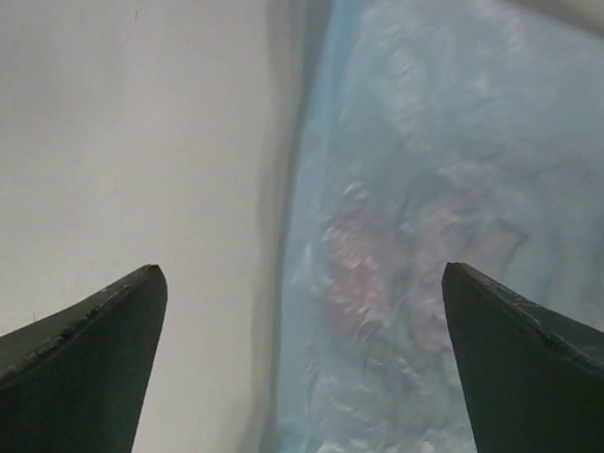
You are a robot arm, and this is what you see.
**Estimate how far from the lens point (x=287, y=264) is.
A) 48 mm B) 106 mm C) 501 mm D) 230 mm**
D

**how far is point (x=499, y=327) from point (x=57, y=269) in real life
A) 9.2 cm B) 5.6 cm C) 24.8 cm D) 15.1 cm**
D

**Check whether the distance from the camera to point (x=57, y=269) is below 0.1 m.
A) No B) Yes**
A

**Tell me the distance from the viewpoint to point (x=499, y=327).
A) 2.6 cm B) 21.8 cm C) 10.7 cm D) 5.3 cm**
C

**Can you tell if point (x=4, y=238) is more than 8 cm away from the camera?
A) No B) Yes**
B

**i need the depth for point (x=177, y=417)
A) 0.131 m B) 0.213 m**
B

